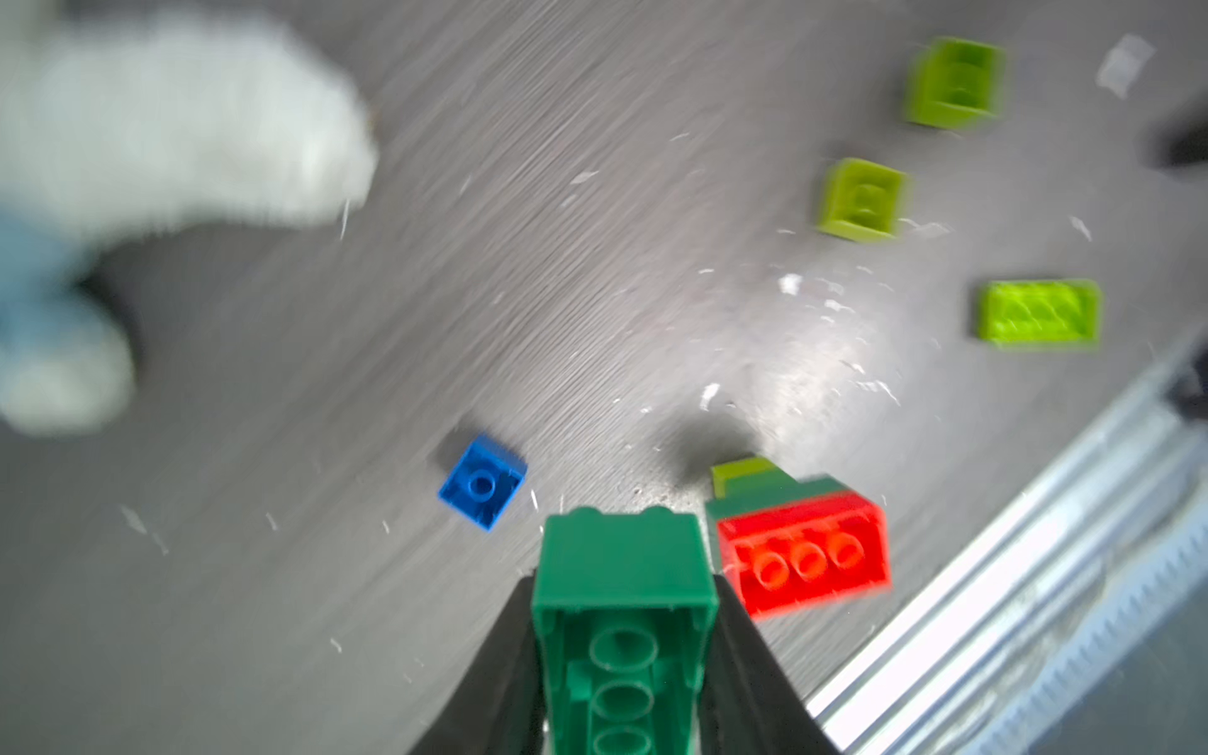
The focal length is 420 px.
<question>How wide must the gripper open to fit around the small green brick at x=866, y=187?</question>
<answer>3.7 centimetres</answer>
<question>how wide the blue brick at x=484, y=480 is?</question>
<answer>3.2 centimetres</answer>
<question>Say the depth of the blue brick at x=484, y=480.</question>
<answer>21.6 centimetres</answer>
